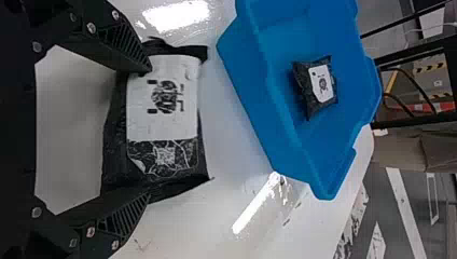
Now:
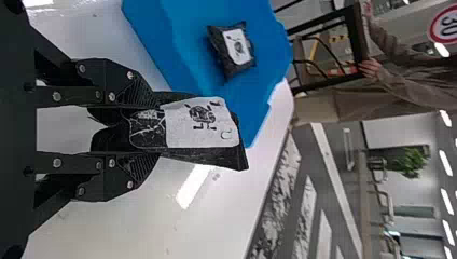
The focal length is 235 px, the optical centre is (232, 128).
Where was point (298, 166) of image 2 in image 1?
[364, 209]
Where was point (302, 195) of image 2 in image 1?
[368, 245]
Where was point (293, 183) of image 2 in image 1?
[357, 228]
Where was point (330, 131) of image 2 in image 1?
[407, 174]
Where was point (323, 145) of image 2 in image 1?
[398, 189]
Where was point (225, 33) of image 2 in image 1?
[311, 70]
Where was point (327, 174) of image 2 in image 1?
[401, 224]
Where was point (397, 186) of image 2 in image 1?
out of view
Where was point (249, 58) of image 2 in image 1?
[332, 95]
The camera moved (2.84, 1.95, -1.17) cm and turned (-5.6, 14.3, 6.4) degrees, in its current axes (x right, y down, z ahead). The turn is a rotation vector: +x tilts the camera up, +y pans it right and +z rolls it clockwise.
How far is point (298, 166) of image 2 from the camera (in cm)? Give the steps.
Same point in image 1: (364, 209)
Lens distortion: small
Without the rotation = (364, 209) rotated by (5.6, -14.3, -6.4) degrees = (299, 167)
Disparity in x = 299 − 298 = 1 px, too small to triangulate
Estimated depth ≈ 284.0 cm
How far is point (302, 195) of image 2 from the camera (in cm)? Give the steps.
Same point in image 1: (368, 245)
Lens distortion: small
Without the rotation = (368, 245) rotated by (5.6, -14.3, -6.4) degrees = (304, 197)
Disparity in x = 304 − 302 = 2 px, too small to triangulate
Estimated depth ≈ 279.1 cm
